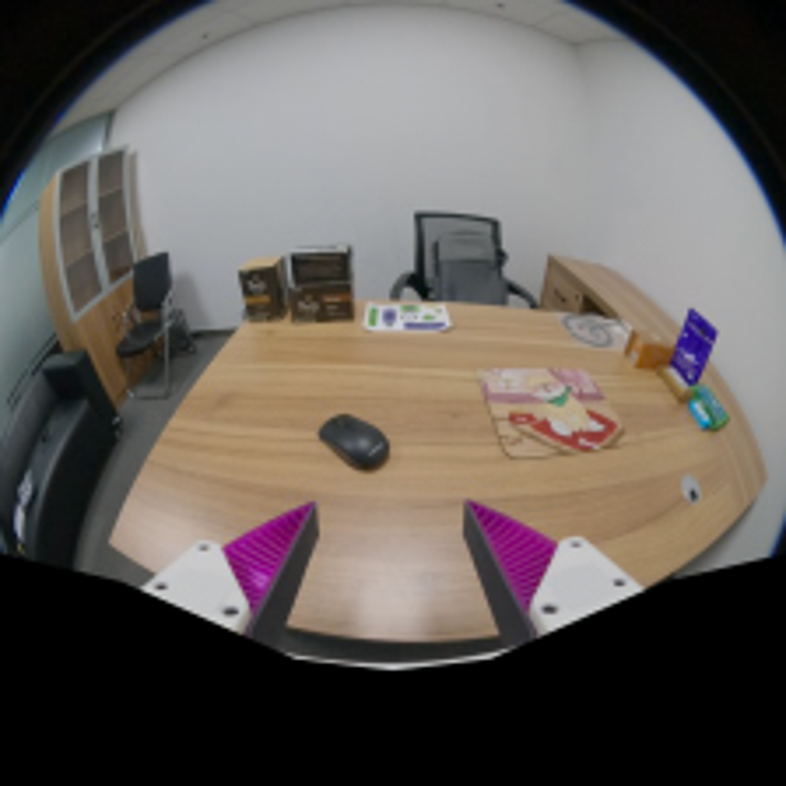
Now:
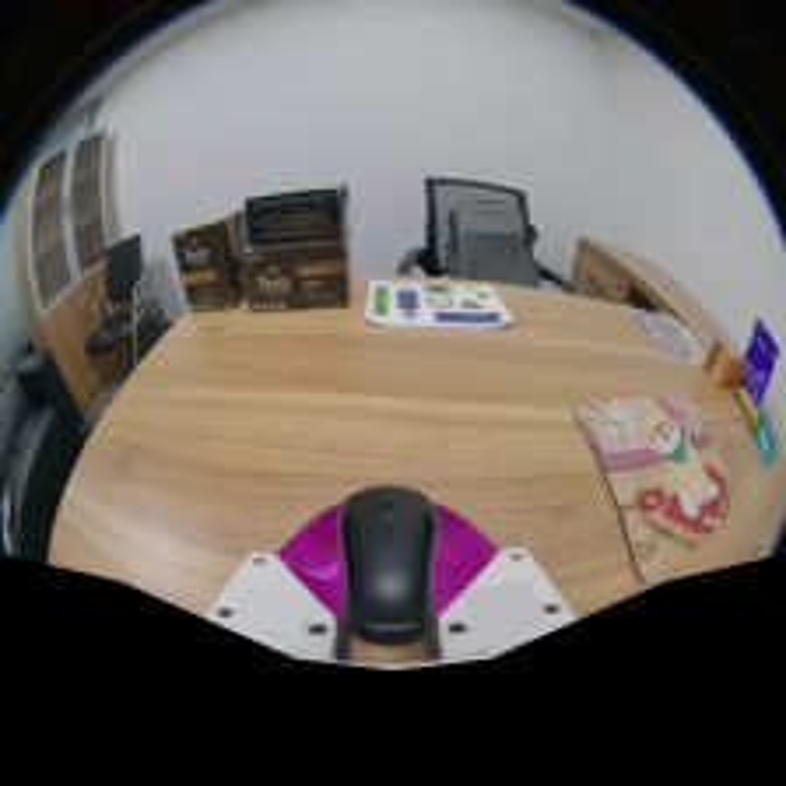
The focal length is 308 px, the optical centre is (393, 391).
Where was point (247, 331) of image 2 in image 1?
[292, 334]
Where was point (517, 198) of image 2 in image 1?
[491, 225]
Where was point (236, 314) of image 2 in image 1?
[283, 323]
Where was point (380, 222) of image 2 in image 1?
[380, 248]
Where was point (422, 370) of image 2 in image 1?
[392, 353]
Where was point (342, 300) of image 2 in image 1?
[349, 316]
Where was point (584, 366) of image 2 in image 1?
[494, 351]
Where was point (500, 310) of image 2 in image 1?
[445, 320]
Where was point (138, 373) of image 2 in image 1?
[219, 357]
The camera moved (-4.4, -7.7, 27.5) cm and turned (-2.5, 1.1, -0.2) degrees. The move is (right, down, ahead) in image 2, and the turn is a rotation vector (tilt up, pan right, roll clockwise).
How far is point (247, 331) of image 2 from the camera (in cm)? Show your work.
In image 1: (292, 334)
Lens distortion: too large to triangulate
Depth ≈ 37.1 cm
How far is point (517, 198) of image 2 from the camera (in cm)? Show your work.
In image 1: (491, 225)
Lens distortion: too large to triangulate
Depth ≈ 97.9 cm
